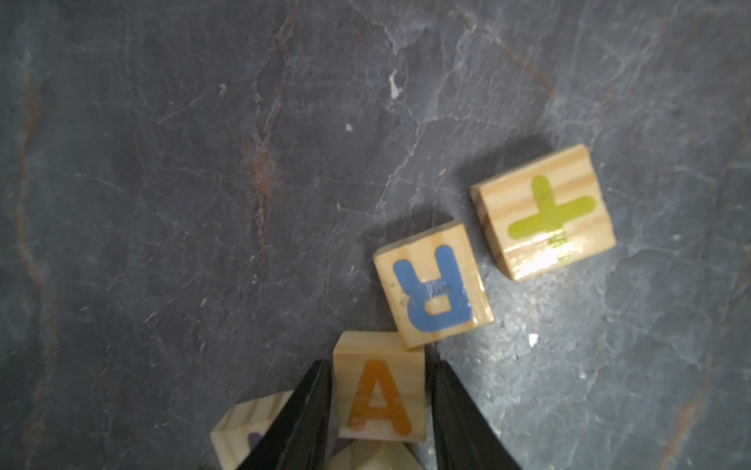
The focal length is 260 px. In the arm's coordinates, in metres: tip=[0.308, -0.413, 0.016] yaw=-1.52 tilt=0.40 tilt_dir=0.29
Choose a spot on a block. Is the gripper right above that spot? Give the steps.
Block: pixel (378, 391)
Going straight down, the gripper lands at: (378, 377)
Error right in the image ~ 0.000 m
Error up in the image ~ 0.002 m
Image right, in the arm's axes = (cos(yaw), sin(yaw)) = (cos(-1.52), sin(-1.52)) = (0.051, -0.999)
Image up, in the arm's axes = (-sin(yaw), cos(yaw)) = (0.999, 0.051)
Move = error right * image right + error up * image up = 0.000 * (0.051, -0.999) + 0.002 * (0.999, 0.051) = (0.002, 0.000) m
Target = tip + move = (0.308, -0.413) + (0.002, 0.000) = (0.310, -0.413) m
Length of the move = sqrt(0.002**2 + 0.000**2) = 0.002 m
Lined up (within 0.02 m)? 0.002 < 0.02, so yes
